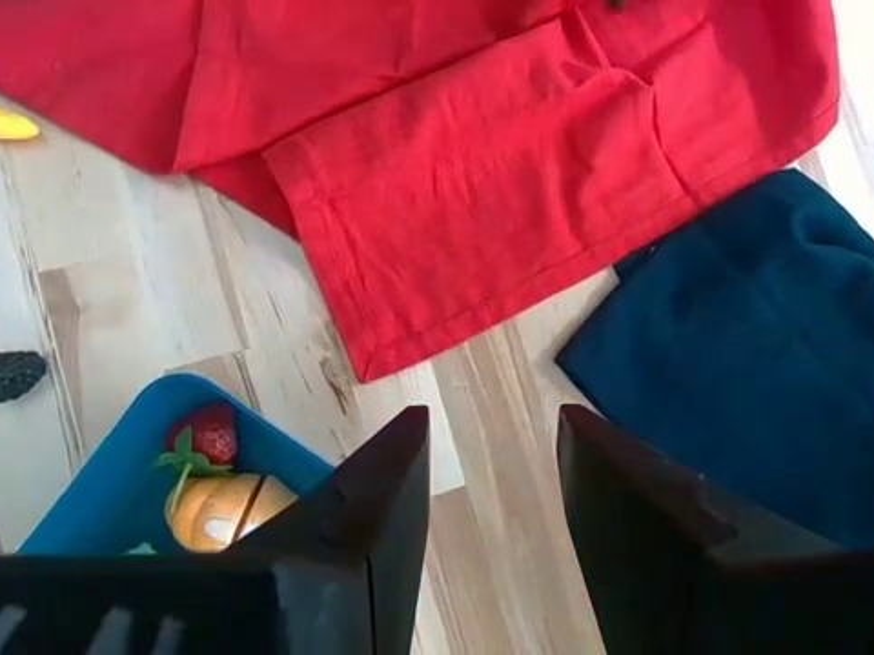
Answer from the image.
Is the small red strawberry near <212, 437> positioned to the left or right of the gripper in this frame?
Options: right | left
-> left
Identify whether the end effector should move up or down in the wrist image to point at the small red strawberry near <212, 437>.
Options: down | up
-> down
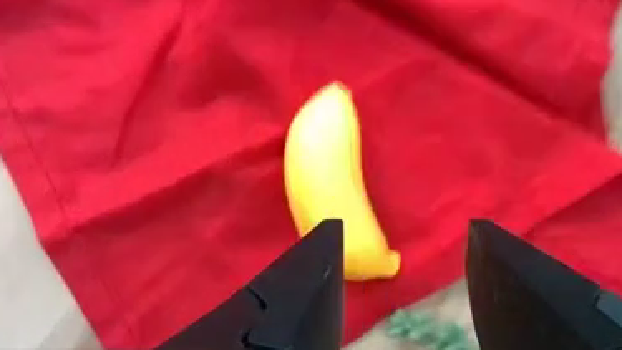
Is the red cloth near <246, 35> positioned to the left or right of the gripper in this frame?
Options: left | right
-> left
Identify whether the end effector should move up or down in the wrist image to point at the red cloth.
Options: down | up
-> up
